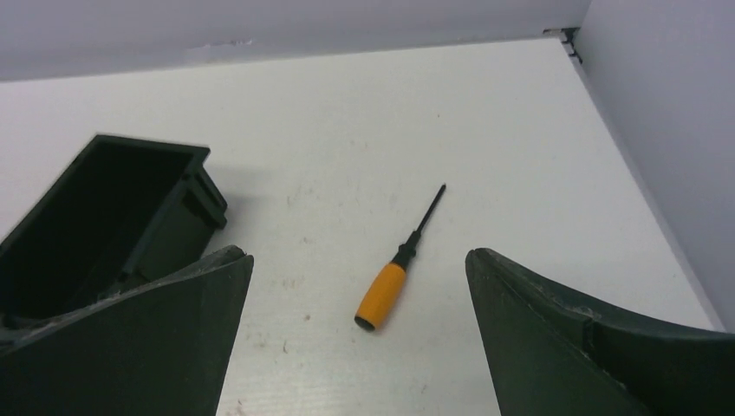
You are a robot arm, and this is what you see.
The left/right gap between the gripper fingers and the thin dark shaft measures 80 millimetres right.
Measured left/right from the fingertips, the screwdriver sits 21 millimetres right.
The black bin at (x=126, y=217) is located 331 millimetres from the end effector's fingertips.
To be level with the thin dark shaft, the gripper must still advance 169 millimetres.
